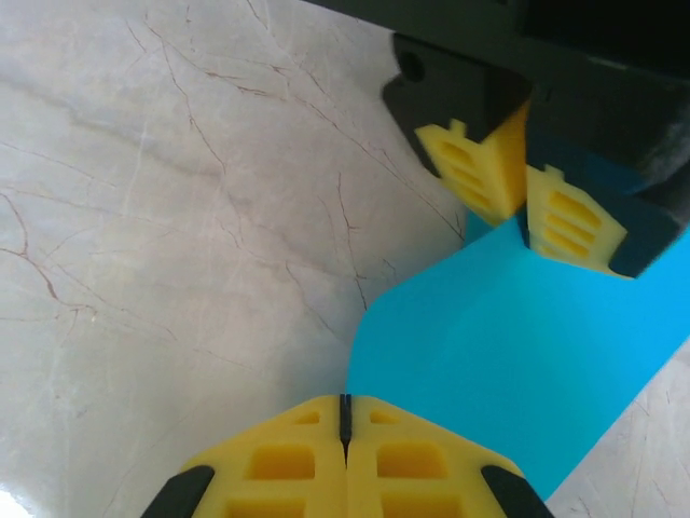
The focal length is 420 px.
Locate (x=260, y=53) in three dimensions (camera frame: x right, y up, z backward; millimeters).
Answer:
(-23, 59, -119)

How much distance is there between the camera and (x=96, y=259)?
0.100 metres

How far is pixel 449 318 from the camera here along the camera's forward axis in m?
0.125

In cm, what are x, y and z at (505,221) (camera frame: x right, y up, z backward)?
(4.8, 1.1, -12.3)

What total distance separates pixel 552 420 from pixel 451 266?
66mm

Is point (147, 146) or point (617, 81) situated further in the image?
point (147, 146)

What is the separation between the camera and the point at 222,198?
4.40 inches

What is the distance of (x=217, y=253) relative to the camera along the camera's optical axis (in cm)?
11.0

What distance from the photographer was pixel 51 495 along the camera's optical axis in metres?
0.092

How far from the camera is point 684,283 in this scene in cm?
16.8

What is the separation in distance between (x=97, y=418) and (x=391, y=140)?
0.109m

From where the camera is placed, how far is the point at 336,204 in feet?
0.406

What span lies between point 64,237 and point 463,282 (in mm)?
105

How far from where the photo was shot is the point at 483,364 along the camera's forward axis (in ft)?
0.422

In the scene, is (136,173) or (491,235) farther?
(491,235)

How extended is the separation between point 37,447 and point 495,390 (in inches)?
4.75

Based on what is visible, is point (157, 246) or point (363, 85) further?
point (363, 85)

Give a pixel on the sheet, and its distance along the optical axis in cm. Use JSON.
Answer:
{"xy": [506, 357], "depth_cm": 13.2}
